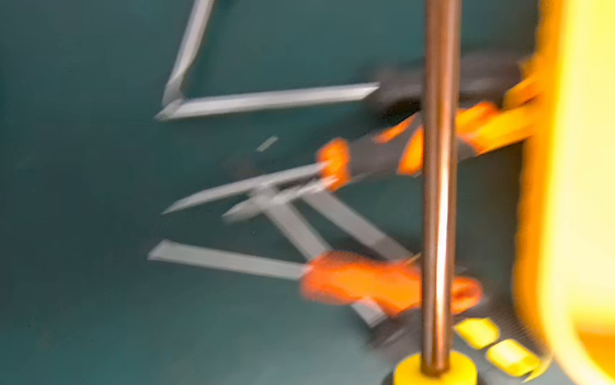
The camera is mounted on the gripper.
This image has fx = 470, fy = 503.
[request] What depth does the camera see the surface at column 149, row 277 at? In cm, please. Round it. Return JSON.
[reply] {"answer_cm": 25}
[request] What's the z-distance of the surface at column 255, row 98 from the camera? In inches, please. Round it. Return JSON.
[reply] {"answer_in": 10}
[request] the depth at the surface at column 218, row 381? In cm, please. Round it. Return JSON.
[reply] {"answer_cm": 24}
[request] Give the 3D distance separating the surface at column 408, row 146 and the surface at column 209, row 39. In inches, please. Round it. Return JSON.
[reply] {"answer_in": 4}
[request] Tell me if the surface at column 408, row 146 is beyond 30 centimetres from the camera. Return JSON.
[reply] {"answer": false}
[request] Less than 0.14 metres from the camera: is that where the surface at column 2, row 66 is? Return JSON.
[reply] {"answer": false}
